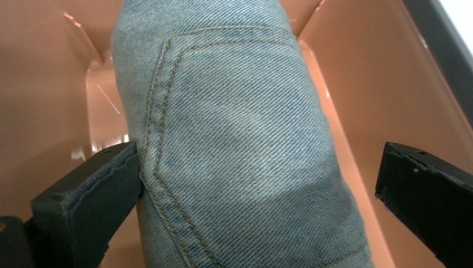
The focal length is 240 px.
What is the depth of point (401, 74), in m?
0.13
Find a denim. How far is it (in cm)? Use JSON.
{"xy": [247, 204], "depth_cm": 8.1}
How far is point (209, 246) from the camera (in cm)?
7.8
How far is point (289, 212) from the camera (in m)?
0.08
